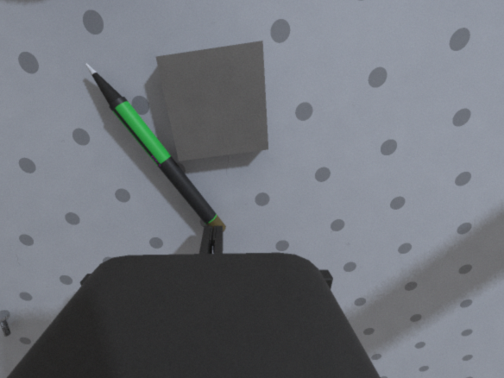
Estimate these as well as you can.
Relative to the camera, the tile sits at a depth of 10.8cm.
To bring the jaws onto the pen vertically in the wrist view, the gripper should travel 5.3cm up.
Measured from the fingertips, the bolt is 19.2cm away.
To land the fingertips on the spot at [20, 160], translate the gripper 11.7cm left, 4.6cm up and 1.0cm forward.
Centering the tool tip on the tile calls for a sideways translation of 0.3cm right.
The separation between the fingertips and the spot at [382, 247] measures 12.6cm.
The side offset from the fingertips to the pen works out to 3.1cm left.
